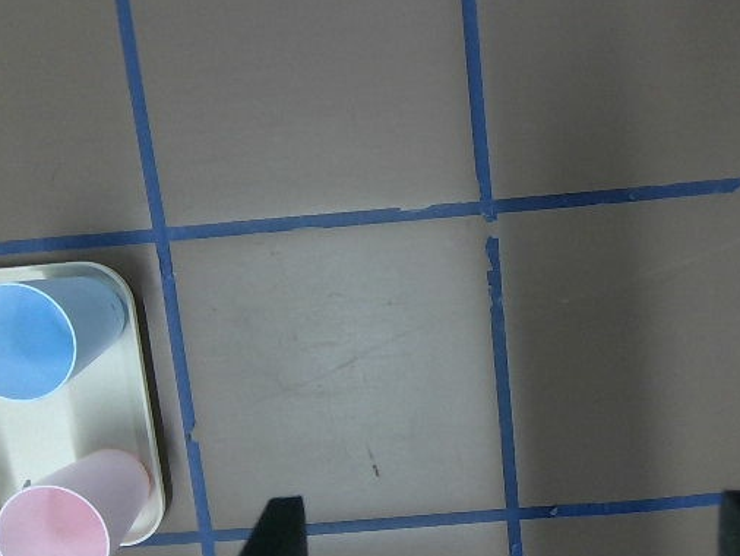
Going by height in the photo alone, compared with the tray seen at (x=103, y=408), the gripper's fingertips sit lower.
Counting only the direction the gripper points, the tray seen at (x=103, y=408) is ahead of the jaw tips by 34cm.
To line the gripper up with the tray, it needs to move 28cm left.
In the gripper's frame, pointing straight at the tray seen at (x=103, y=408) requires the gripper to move down.
